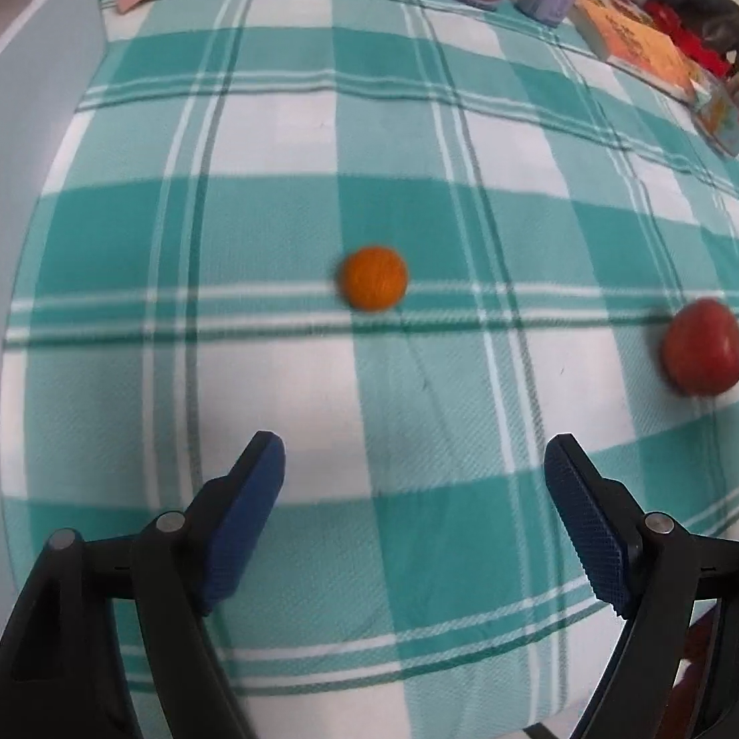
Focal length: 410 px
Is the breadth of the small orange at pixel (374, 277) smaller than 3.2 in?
yes

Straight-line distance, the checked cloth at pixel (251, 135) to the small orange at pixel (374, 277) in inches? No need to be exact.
5 in

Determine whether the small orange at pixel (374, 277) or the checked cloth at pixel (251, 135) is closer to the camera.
the small orange

